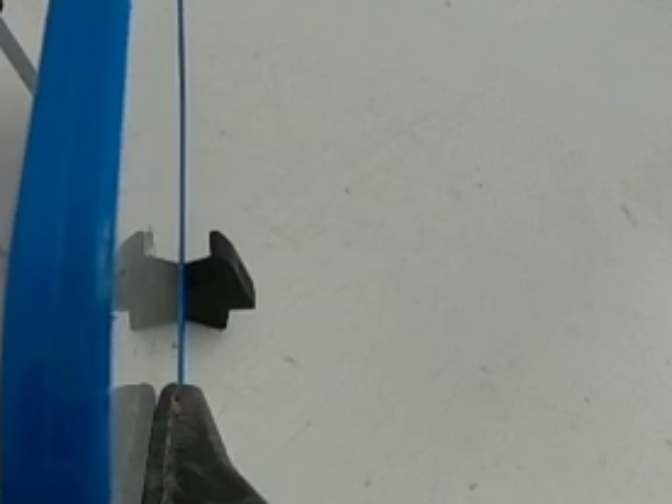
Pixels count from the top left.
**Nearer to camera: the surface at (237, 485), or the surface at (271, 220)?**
The surface at (237, 485).

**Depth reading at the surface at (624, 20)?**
About 30.4 inches.

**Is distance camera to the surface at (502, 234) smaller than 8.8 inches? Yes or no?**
No.

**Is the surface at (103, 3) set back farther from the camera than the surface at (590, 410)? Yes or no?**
No.

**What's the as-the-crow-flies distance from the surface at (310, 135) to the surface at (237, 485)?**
About 14.4 inches.

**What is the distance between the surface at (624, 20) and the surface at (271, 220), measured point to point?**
About 18.5 inches.

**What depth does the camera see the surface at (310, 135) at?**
About 18.0 inches.

